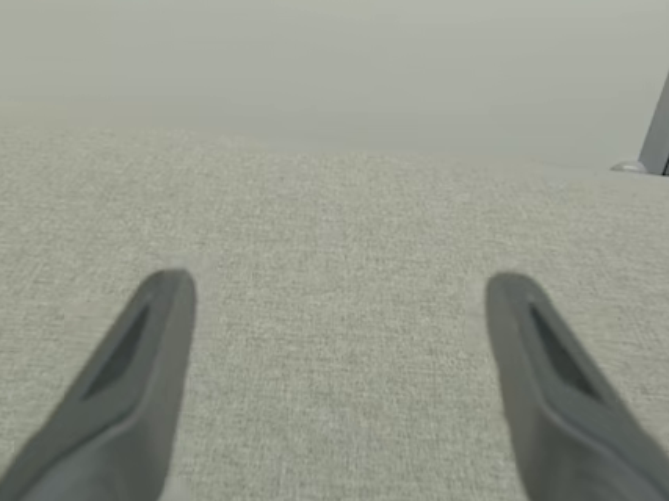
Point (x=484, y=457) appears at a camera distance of 0.235 m.
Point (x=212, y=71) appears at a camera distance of 0.717 m.
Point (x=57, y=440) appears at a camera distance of 0.078 m.
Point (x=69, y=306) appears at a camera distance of 0.286 m.
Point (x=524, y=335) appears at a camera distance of 0.089 m.
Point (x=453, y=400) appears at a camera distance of 0.255 m.
